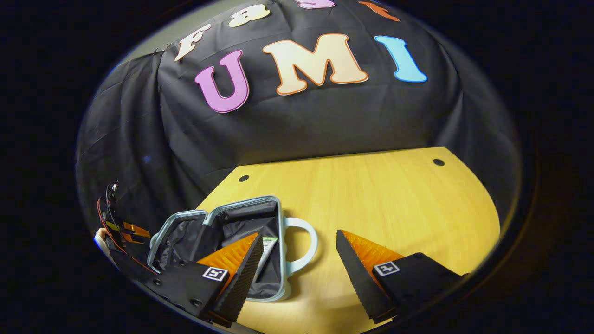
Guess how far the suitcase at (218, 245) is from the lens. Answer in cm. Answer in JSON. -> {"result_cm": 29.7}
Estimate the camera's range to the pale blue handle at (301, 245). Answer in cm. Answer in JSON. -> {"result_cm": 31.3}
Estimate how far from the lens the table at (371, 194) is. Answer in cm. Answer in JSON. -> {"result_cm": 40.6}
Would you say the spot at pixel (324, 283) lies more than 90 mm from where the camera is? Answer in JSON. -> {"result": true}
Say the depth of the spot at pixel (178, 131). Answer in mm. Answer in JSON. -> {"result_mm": 634}
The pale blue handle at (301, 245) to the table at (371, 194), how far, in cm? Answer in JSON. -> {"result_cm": 26.2}
